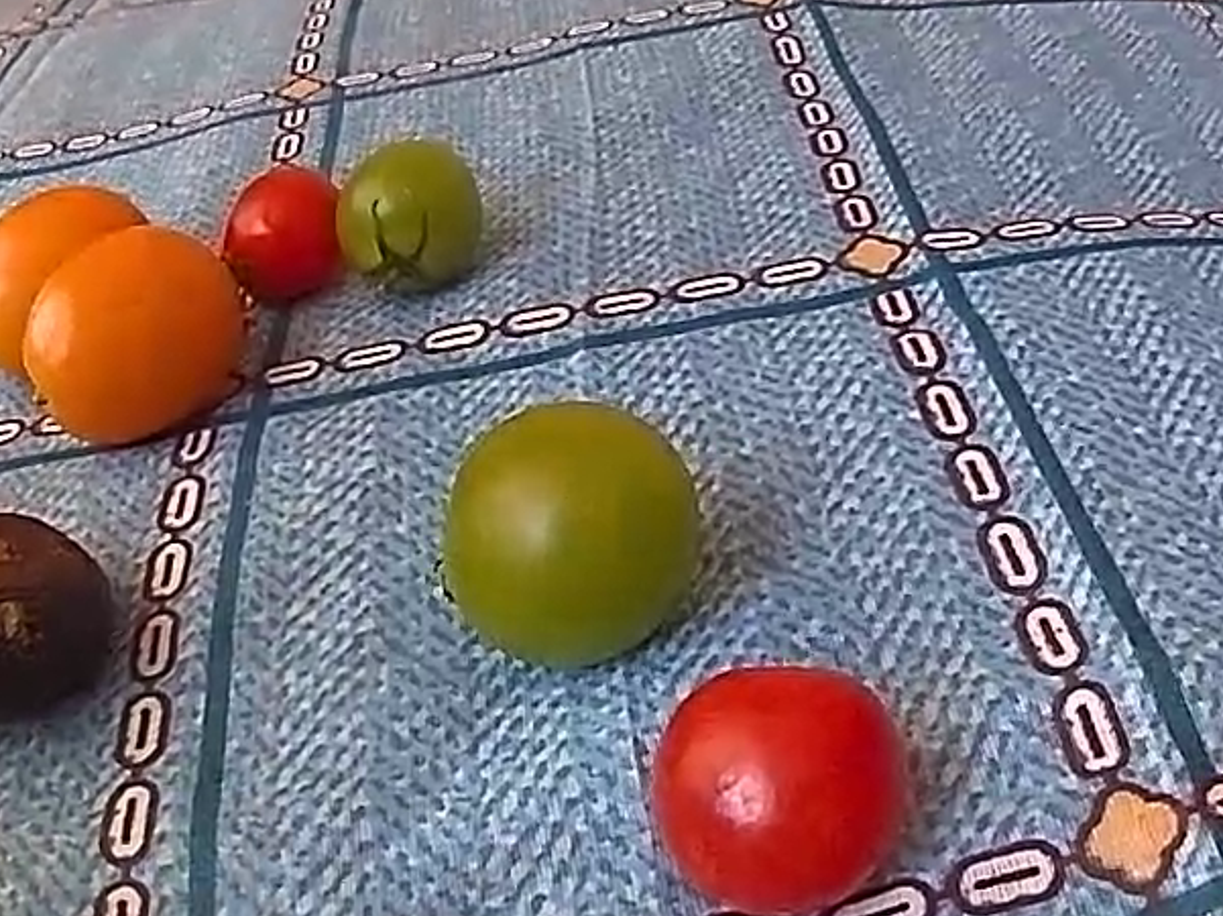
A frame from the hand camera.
the large green tomato @ (x=572, y=534) - width:
0.034m
the large green tomato @ (x=572, y=534) → the red tomato @ (x=780, y=784) length:
0.042m
